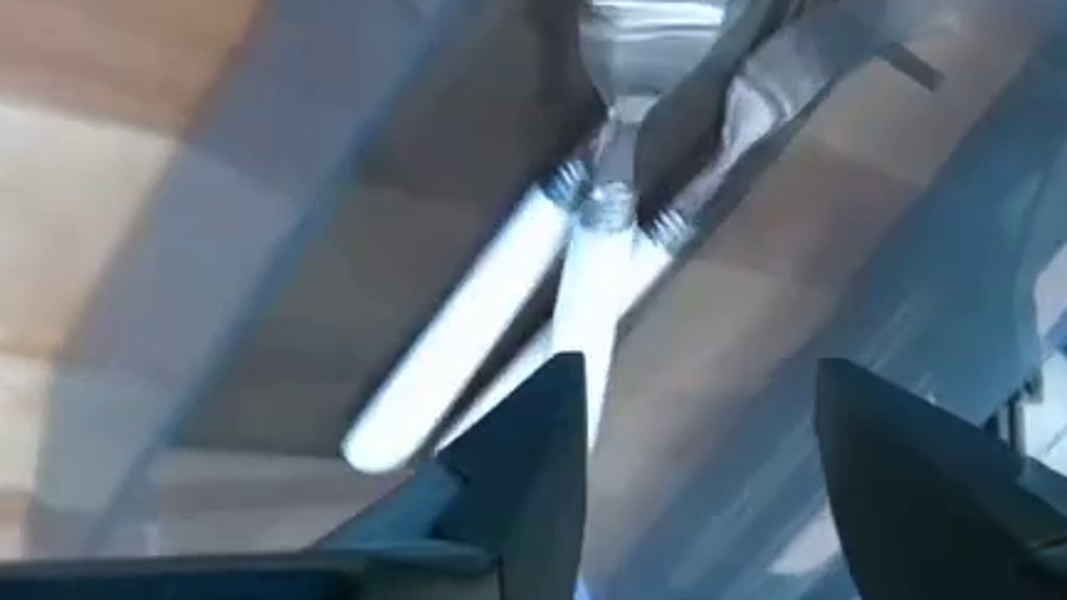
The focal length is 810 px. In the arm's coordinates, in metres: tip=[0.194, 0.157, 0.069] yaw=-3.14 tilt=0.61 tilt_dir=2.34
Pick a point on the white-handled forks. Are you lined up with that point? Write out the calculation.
White-handled forks: at (500, 309)
Spot straight below the gripper: (524, 84)
Offset right in the image ≈ -0.015 m
Offset up in the image ≈ -0.049 m
Image right, in the arm's axes = (cos(yaw), sin(yaw)) = (cos(-3.14), sin(-3.14)) = (-1.000, -0.002)
Image up, in the arm's axes = (-sin(yaw), cos(yaw)) = (0.002, -1.000)
Move = offset right · image right + offset up · image up = -0.015 · (-1.000, -0.002) + (-0.049) · (0.002, -1.000) = (0.015, 0.049) m
Goal = tip + move = (0.194, 0.157) + (0.015, 0.049) = (0.209, 0.206) m
Length of the move = √(0.015² + 0.049²) = 0.051 m
Lined up (within 0.02 m)? 0.051 ≥ 0.02, so no
